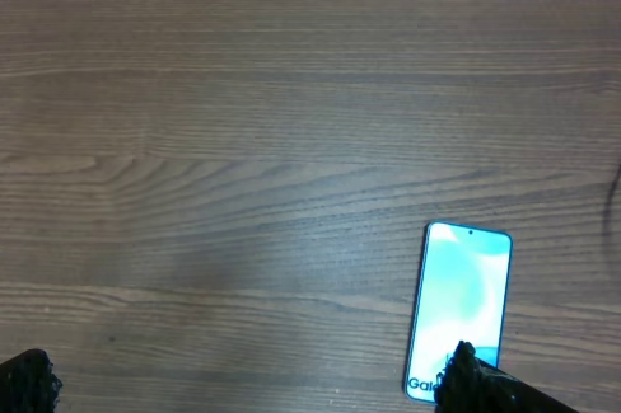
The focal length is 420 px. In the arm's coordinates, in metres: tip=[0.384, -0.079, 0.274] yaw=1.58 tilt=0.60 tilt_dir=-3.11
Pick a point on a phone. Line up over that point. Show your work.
Phone: pixel (467, 252)
Going straight down, the gripper lands at: (257, 311)
Offset right in the image ≈ 0.186 m
Offset up in the image ≈ 0.054 m
Image right, in the arm's axes = (cos(yaw), sin(yaw)) = (cos(1.58), sin(1.58)) = (-0.009, 1.000)
Image up, in the arm's axes = (-sin(yaw), cos(yaw)) = (-1.000, -0.009)
Move = offset right × image right + offset up × image up = 0.186 × (-0.009, 1.000) + 0.054 × (-1.000, -0.009) = (-0.056, 0.186) m
New position = tip + move = (0.384, -0.079) + (-0.056, 0.186) = (0.328, 0.107) m
Length of the move = √((-0.056)² + 0.186²) = 0.194 m
Lined up to begin with (within 0.02 m)? 0.194 ≥ 0.02, so no
